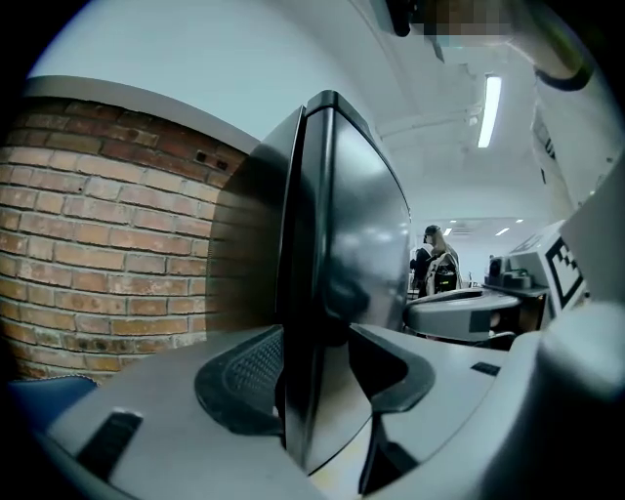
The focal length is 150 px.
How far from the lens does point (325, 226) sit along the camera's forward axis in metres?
0.105

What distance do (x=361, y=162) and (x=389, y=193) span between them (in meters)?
0.070

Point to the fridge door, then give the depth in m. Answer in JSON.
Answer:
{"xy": [361, 216], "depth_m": 0.130}

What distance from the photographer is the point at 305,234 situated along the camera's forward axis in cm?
10.7

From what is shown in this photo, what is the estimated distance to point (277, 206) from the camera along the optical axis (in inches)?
4.70

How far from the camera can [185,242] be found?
336mm

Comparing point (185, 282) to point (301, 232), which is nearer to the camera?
point (301, 232)

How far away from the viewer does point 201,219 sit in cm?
37.1

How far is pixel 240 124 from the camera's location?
0.329m

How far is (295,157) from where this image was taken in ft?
0.386

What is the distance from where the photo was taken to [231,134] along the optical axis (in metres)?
0.339

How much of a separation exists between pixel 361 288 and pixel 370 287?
0.051 ft

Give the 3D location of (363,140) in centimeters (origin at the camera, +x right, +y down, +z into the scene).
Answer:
(5.3, -12.2, 13.6)

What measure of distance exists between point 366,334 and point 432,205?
334.9 centimetres

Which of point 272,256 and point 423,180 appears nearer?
point 272,256

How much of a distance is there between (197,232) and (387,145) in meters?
2.589

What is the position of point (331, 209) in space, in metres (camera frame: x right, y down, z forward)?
(0.012, -0.030, 0.107)
